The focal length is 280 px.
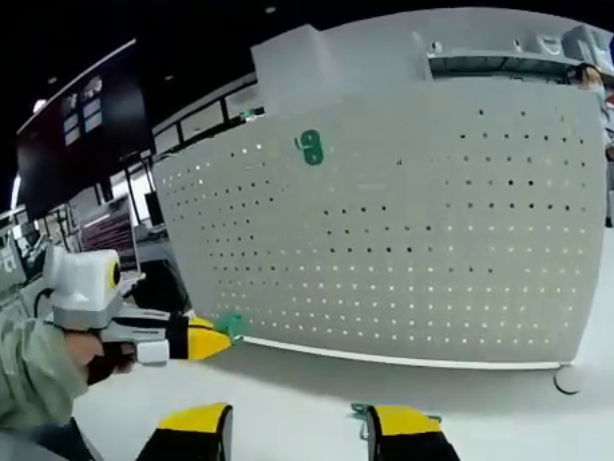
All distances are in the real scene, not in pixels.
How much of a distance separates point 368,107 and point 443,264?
0.660 ft

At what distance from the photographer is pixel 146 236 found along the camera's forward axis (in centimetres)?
276.3

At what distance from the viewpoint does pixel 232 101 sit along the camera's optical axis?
3725 mm

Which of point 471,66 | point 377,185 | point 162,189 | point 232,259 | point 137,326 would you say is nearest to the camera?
point 137,326

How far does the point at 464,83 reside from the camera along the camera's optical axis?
9.53 inches

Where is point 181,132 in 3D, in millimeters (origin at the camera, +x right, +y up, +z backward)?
(-2064, 1726, -4245)

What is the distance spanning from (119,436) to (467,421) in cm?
48.9

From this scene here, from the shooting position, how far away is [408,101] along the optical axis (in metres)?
0.277

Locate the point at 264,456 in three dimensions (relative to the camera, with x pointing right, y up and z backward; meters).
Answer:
(-0.048, -0.257, -0.247)

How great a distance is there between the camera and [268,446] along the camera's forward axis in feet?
0.856

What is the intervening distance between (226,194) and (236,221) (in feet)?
0.146

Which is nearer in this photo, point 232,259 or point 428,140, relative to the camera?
point 428,140

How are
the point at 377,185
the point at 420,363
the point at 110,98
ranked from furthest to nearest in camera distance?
the point at 110,98
the point at 420,363
the point at 377,185

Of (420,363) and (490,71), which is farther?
(490,71)

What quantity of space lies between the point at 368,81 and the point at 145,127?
8.075 feet

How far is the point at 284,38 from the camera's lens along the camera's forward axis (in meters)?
2.529

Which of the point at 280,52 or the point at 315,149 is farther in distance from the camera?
the point at 280,52

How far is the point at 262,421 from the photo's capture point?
304 mm

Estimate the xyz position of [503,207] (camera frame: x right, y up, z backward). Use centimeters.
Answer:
(21.8, 3.5, -26.0)

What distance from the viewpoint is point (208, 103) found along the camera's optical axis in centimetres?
388.8

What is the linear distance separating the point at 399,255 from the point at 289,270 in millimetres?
162

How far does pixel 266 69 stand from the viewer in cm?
269.2

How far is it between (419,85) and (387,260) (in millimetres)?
215
